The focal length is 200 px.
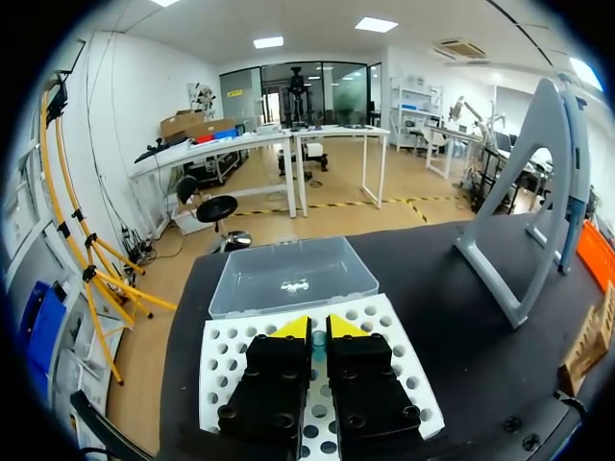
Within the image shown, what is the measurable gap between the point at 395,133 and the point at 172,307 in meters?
4.81

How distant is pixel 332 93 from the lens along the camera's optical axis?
4431mm

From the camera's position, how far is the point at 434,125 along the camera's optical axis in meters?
3.64

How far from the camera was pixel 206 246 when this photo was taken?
154.0cm

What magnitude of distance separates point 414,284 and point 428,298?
0.02 meters

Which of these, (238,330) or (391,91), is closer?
(238,330)

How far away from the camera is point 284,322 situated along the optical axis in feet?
0.40

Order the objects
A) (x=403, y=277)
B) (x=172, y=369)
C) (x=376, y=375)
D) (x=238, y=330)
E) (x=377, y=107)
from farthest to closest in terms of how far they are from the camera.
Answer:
(x=377, y=107)
(x=403, y=277)
(x=172, y=369)
(x=238, y=330)
(x=376, y=375)

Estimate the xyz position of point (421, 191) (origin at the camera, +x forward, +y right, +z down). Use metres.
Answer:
(2.212, 1.260, -0.596)

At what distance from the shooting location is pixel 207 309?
19.8 centimetres

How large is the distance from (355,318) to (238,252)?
0.498 ft

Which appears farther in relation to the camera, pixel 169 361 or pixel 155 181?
pixel 155 181

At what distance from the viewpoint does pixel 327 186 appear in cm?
233.9

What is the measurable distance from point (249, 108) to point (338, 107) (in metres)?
2.42

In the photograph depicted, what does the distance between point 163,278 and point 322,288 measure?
1.60 m

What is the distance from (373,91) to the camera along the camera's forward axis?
438.3 centimetres

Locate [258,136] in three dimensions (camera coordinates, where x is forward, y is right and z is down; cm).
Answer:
(134.3, -44.7, -77.7)

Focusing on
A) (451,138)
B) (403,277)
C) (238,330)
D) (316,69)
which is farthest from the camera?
(316,69)

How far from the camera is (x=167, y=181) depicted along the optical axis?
2.07m

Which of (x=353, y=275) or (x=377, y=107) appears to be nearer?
(x=353, y=275)

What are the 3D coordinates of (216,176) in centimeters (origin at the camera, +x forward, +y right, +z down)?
(247.0, -139.2, -88.7)

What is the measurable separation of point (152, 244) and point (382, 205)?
2409 millimetres

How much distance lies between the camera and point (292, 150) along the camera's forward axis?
9.286ft
